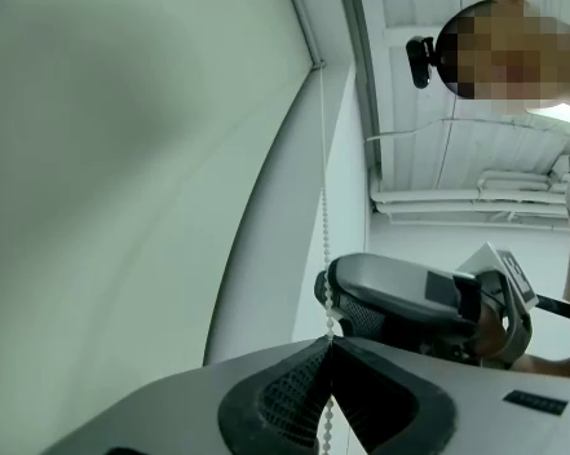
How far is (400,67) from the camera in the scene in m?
1.02

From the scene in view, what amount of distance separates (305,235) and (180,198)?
20.0cm

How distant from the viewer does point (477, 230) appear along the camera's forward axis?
1.41 m

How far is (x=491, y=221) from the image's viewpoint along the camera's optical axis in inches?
52.28

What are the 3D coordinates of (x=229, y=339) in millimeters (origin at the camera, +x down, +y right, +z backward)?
(171, -93, -282)

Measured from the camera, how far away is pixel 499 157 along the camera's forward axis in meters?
1.09

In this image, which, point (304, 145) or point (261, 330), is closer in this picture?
point (261, 330)

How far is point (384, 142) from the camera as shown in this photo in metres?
1.38

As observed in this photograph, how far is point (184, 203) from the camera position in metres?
0.28

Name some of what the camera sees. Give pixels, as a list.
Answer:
- chain (325,199)

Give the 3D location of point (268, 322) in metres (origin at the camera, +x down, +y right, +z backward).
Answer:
(0.138, -0.029, -0.272)

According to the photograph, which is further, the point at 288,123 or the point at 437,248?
the point at 437,248

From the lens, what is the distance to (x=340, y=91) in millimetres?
636

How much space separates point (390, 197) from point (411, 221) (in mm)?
448

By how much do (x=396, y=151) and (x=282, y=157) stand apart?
161.4 cm

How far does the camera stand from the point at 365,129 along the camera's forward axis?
5.015ft

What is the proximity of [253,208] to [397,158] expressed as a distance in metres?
1.79

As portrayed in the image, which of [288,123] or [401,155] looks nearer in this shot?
[288,123]
